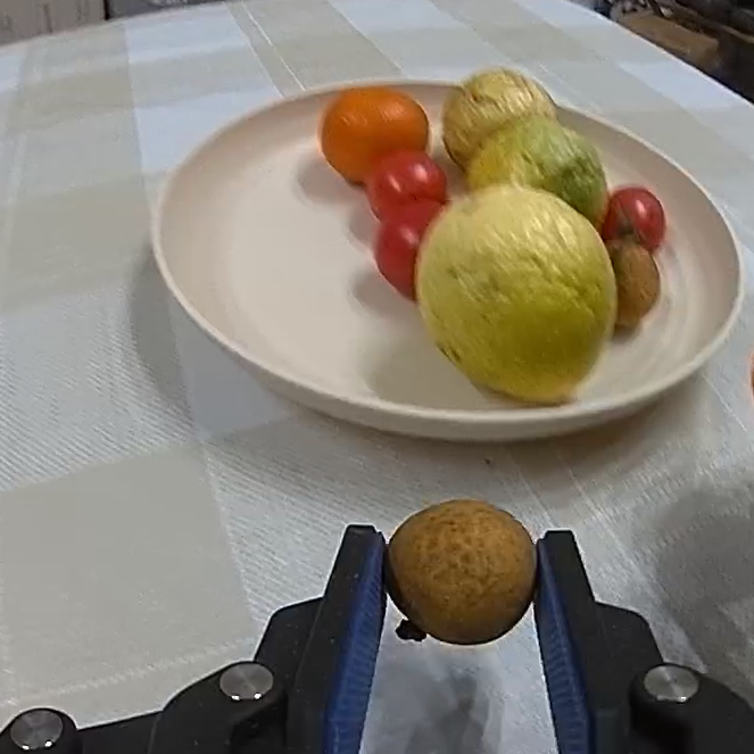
| gripper opening for the green-yellow fruit located at (518, 278) (cm) | 6.2 |
| the large yellow fruit located at (491, 98) z-depth (cm) | 30.2 |
| the cream plate located at (264, 241) observed depth (cm) | 28.1 |
